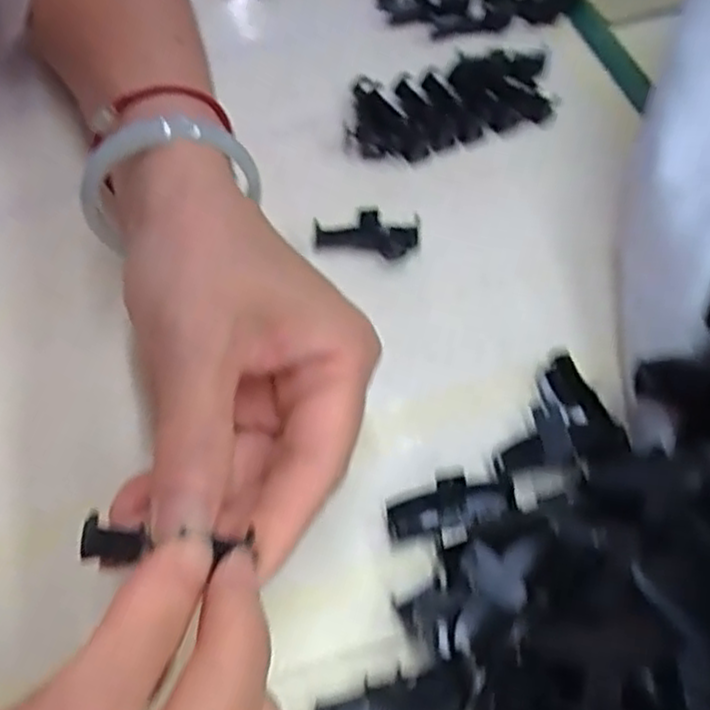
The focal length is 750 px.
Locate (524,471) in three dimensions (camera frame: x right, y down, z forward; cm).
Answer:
(5.4, 3.7, 24.2)

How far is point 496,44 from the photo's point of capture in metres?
0.35

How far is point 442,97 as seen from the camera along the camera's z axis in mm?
332

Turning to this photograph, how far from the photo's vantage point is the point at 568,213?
11.83 inches

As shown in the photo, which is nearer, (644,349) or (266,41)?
(644,349)

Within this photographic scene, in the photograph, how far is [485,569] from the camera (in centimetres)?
20.4

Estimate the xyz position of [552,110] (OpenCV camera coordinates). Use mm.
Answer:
(87, -108, 326)

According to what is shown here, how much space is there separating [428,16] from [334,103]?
2.88 inches

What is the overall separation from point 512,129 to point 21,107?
23.6cm

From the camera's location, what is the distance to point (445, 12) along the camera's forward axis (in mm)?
359

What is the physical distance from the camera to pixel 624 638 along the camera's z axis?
180 millimetres

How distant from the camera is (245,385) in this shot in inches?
8.66

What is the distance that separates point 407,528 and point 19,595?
0.12 meters

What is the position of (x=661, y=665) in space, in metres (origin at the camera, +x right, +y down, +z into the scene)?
(0.068, 0.069, 0.170)

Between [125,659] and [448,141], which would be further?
[448,141]

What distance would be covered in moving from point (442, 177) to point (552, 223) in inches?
2.00

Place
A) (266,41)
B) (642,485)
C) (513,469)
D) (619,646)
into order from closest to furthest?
(619,646) → (642,485) → (513,469) → (266,41)

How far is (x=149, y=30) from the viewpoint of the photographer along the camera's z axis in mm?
308

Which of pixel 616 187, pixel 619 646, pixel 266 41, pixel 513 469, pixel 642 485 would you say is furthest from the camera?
pixel 266 41

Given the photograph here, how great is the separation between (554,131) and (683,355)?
0.14 meters

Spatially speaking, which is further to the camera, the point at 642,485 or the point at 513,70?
the point at 513,70

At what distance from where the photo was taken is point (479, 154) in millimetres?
324

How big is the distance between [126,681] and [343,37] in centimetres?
32.3
